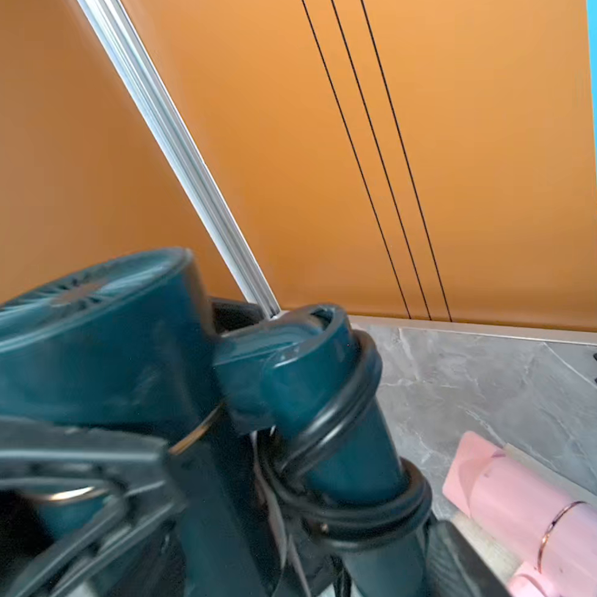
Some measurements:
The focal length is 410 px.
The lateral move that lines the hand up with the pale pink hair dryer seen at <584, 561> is 19.2 cm to the right.
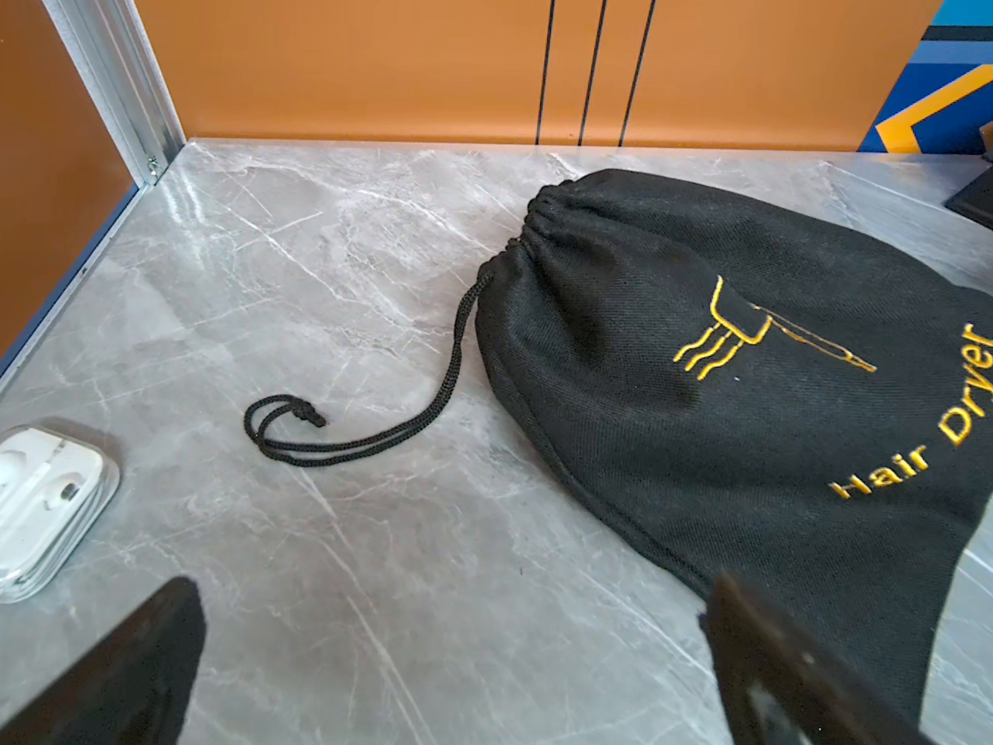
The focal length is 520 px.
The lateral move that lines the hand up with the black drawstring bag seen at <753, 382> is 10.5 cm to the right.
